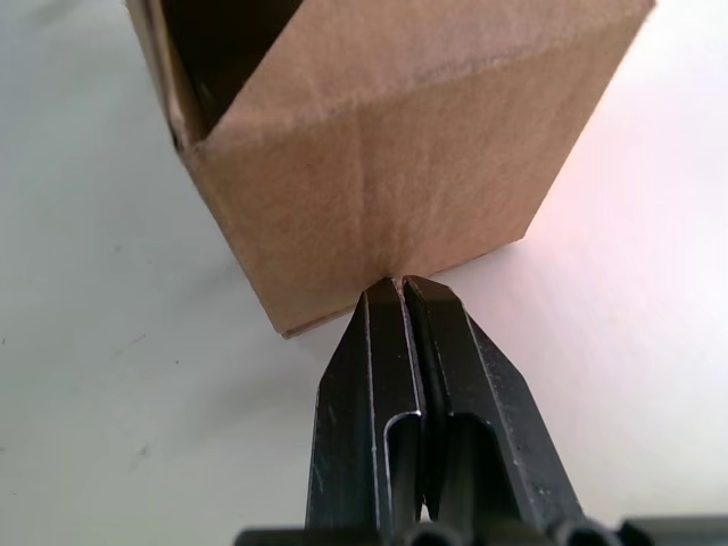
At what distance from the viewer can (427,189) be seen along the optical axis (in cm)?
7.3

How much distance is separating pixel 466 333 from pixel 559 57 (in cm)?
4.2

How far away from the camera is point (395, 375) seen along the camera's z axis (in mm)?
63

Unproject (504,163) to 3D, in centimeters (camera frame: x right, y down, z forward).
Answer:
(2.4, -1.8, 7.6)

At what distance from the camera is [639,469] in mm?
94

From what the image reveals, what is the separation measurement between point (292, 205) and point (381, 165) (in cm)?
1.4

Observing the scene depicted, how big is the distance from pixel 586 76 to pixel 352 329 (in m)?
0.052

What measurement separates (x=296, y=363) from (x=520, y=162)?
2.49 inches

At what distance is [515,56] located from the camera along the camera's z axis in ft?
0.189

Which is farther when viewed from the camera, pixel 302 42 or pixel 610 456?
pixel 610 456

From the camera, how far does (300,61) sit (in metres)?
0.054

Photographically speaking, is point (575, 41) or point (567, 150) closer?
point (575, 41)

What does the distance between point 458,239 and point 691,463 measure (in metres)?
0.069

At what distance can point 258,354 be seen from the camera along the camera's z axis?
10.4 cm

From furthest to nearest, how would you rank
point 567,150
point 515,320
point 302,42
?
point 515,320
point 567,150
point 302,42

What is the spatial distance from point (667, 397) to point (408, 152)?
0.281 ft

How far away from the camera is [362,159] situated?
62 mm

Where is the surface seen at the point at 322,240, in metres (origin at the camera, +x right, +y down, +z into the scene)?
(-0.006, -0.005, 0.073)

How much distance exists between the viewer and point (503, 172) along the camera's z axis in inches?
3.08

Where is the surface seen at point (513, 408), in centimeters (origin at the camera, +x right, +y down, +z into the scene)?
(2.1, 1.9, 6.0)

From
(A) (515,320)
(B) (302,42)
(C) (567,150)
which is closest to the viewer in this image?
(B) (302,42)

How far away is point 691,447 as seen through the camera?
0.095 m

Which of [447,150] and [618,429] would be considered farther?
[618,429]
